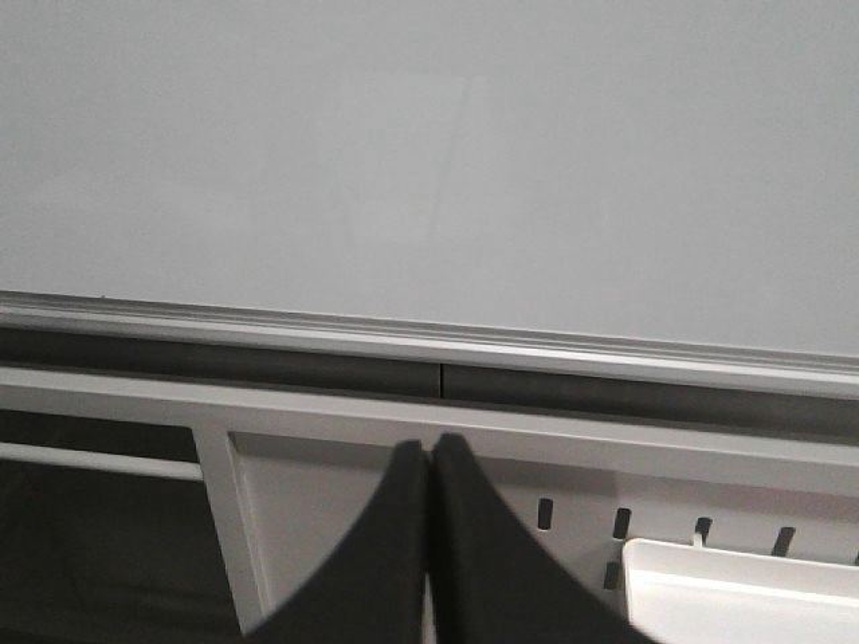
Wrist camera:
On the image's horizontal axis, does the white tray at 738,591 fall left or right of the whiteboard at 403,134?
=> right
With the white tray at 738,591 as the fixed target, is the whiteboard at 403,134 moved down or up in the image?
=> down
